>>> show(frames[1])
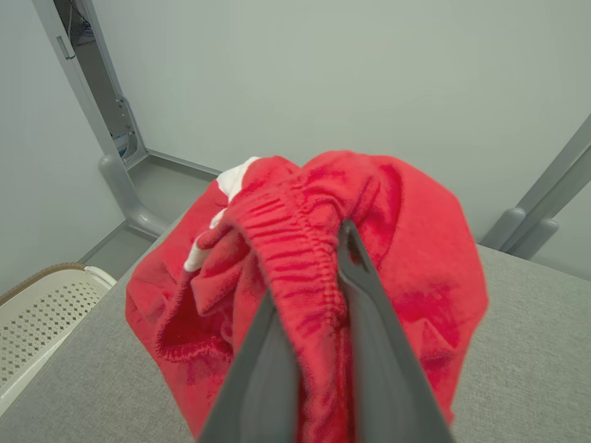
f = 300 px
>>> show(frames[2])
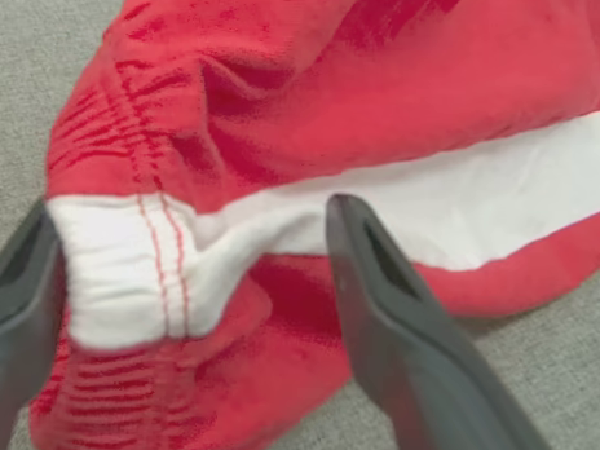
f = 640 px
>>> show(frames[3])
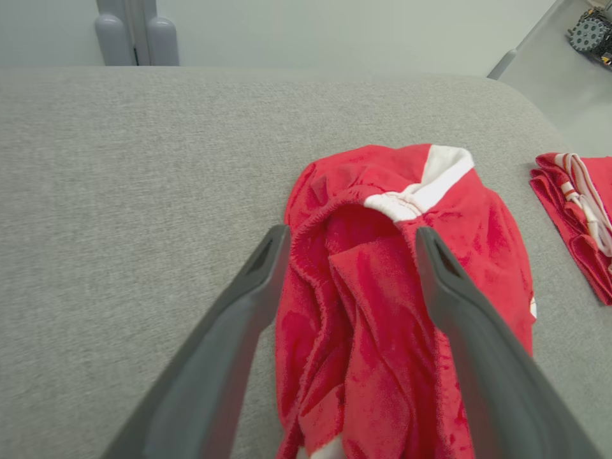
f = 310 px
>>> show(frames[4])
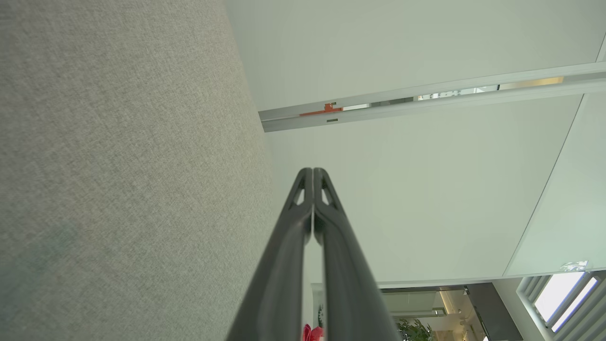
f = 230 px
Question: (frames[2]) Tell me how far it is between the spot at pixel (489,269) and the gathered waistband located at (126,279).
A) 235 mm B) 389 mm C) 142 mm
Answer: C) 142 mm

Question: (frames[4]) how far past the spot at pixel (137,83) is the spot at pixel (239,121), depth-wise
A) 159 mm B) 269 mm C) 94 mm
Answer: A) 159 mm

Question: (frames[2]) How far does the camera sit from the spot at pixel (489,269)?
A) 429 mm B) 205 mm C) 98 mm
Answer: B) 205 mm

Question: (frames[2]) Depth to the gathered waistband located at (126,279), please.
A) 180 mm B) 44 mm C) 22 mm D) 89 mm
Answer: D) 89 mm

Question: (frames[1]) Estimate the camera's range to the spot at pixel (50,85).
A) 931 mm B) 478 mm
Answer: B) 478 mm

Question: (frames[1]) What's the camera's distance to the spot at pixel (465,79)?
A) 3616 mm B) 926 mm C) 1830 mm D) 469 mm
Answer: D) 469 mm

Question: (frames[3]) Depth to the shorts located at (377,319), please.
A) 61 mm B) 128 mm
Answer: B) 128 mm

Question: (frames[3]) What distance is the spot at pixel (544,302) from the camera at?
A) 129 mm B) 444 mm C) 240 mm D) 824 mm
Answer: C) 240 mm

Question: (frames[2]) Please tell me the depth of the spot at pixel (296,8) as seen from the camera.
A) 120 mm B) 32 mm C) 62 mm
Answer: A) 120 mm

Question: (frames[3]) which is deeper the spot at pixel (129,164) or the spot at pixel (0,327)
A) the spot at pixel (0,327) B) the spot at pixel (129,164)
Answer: B) the spot at pixel (129,164)

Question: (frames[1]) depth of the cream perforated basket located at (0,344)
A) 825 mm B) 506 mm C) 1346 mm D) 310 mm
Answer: B) 506 mm

